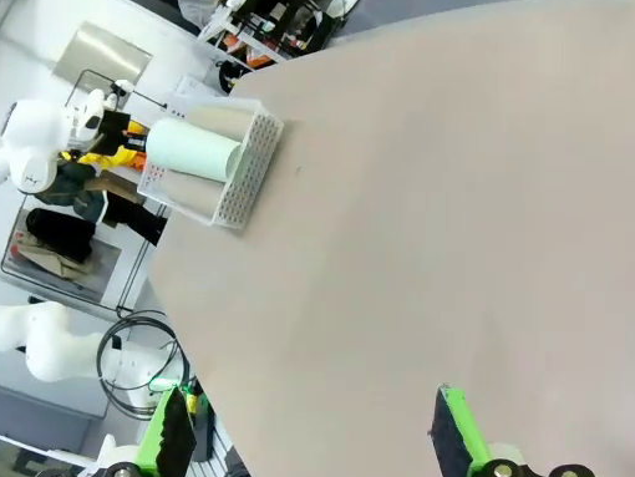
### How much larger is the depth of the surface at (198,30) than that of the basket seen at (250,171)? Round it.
Around 11 ft.

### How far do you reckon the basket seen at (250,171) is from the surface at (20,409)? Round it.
Around 16 ft.

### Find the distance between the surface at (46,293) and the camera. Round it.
Around 12 ft.

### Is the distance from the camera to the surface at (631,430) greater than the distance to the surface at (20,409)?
No.

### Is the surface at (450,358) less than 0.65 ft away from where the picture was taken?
No.

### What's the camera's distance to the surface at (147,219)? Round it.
Around 12 ft.

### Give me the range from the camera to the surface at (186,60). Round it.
Around 13 ft.

